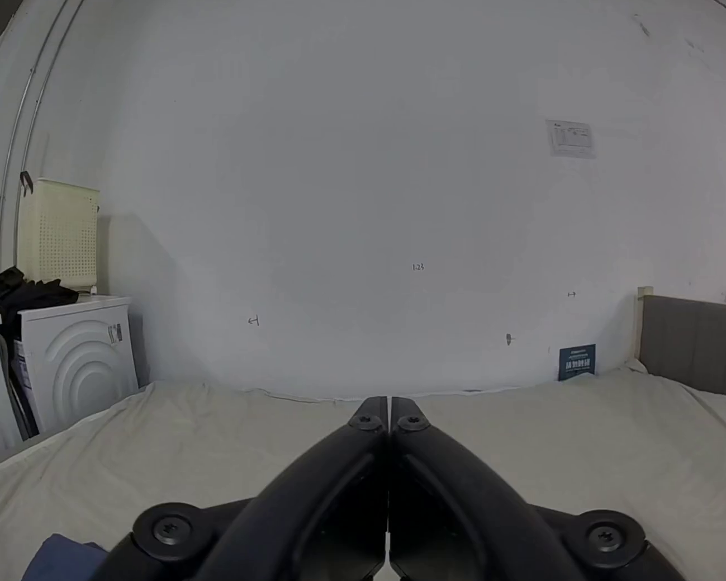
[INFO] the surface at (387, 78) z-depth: 1.091 m
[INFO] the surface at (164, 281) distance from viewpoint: 1.279 m
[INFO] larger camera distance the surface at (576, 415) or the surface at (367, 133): The surface at (367, 133)
